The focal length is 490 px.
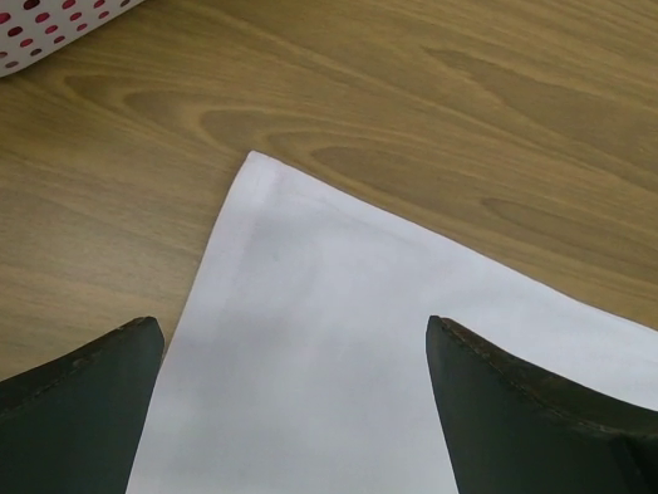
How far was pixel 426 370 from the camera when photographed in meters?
0.245

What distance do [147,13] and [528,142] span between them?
21.0cm

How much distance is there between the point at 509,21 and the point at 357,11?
90 millimetres

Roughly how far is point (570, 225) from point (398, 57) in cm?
13.2

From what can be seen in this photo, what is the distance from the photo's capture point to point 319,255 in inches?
9.50

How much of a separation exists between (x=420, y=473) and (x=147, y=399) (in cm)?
15.4

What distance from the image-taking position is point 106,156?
8.85 inches

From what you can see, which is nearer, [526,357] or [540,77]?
[526,357]

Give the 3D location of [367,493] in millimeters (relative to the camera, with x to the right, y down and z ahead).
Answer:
(18, 118, 229)

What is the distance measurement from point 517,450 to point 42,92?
0.239m

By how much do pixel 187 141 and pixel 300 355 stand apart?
115 millimetres

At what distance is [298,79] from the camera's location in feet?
0.828

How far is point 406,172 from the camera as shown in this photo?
0.259m

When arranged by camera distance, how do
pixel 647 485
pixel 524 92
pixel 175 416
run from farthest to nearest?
1. pixel 524 92
2. pixel 175 416
3. pixel 647 485

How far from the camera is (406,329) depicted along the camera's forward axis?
0.807 feet

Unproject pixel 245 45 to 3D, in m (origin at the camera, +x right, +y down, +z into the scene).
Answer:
(-0.042, -0.100, 0.249)

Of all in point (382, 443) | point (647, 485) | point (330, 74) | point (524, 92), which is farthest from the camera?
point (524, 92)

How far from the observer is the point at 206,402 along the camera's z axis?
0.218 meters

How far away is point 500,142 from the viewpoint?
275 mm

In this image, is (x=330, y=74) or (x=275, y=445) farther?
(x=330, y=74)

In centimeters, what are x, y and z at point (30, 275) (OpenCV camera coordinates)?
(-13.1, 1.3, 20.9)

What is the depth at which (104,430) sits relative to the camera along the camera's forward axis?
0.108 m
